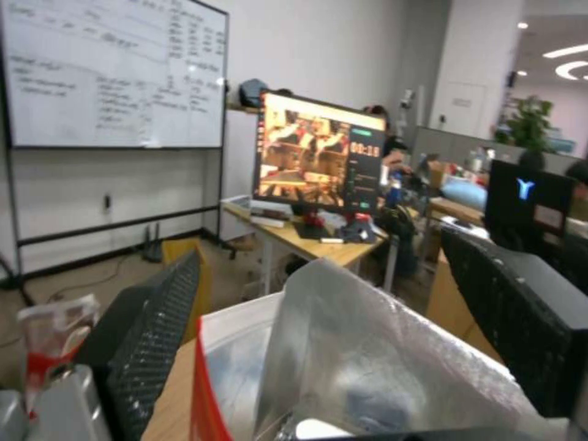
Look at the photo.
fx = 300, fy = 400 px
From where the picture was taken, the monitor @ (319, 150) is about 135 cm away.
